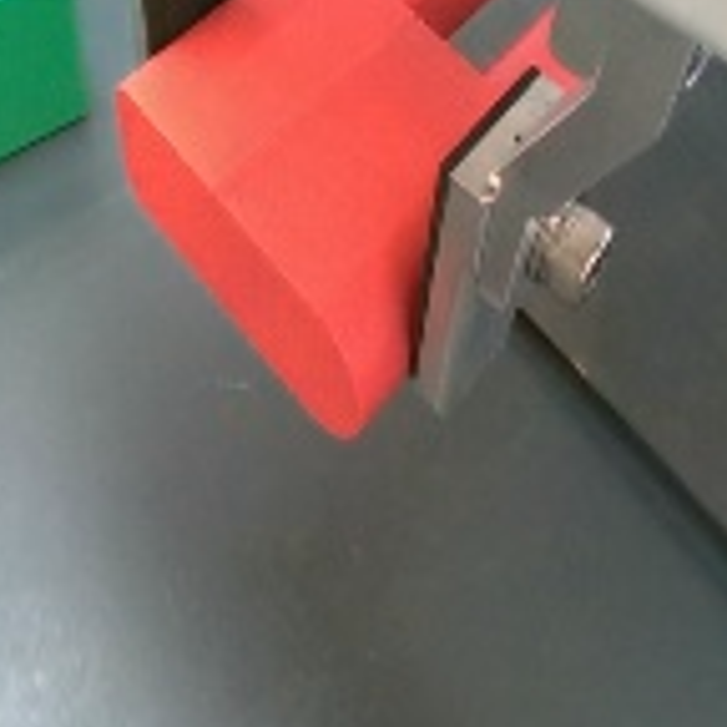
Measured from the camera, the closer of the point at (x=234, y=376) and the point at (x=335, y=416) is the point at (x=335, y=416).
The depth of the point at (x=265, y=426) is 24 centimeters.
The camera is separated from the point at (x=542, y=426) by 26 centimeters.
